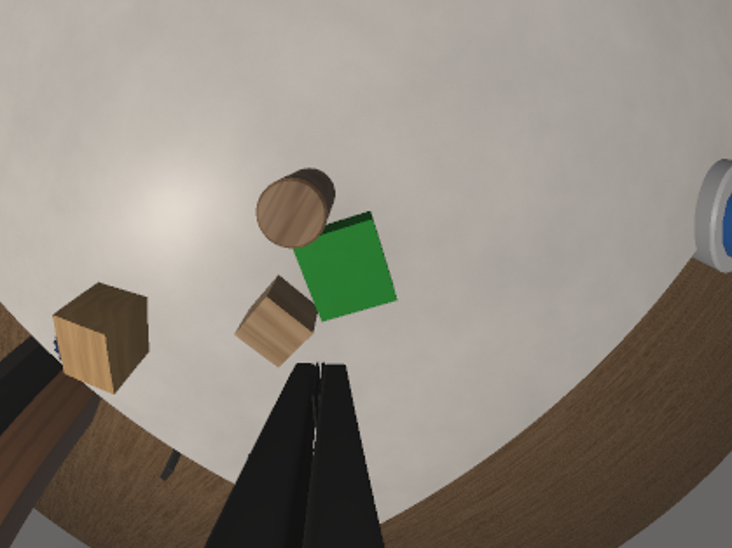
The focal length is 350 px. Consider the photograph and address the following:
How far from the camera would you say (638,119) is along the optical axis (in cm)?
16.0

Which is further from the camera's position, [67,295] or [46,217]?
[67,295]

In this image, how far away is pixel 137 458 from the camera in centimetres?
148.2

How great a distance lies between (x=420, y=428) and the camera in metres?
0.235

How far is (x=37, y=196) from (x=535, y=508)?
2.573 meters

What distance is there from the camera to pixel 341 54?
0.151 m

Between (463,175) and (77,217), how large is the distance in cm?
23.4

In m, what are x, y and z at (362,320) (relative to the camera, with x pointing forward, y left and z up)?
(0.202, 0.002, -0.026)

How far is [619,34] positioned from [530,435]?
172.7 centimetres

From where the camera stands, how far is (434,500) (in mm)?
1610

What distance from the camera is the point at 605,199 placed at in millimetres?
179

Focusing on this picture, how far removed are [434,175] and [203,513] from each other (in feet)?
7.766

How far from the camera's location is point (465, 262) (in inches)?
7.53

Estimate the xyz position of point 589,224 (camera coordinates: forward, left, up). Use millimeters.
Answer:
(184, -135, 31)

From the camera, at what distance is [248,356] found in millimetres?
209

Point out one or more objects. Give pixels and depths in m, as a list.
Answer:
- cylinder (296, 208): 0.123 m
- block (278, 321): 0.168 m
